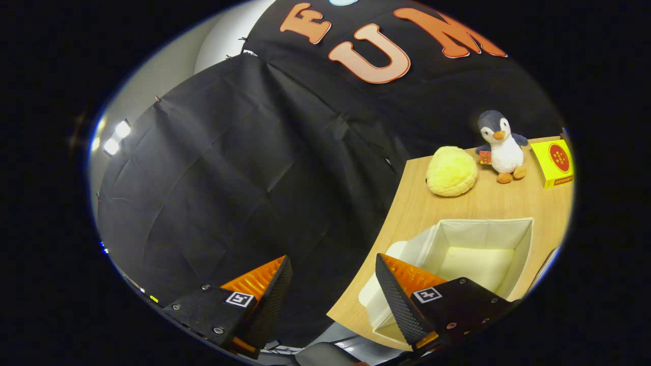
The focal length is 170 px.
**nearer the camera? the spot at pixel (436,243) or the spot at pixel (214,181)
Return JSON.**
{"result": "spot at pixel (436,243)"}

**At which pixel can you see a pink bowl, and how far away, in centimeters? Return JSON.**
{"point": null, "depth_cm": null}

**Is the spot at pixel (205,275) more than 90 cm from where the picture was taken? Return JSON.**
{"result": false}

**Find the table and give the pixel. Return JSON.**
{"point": [407, 213]}

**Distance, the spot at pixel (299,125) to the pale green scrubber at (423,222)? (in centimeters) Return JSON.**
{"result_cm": null}

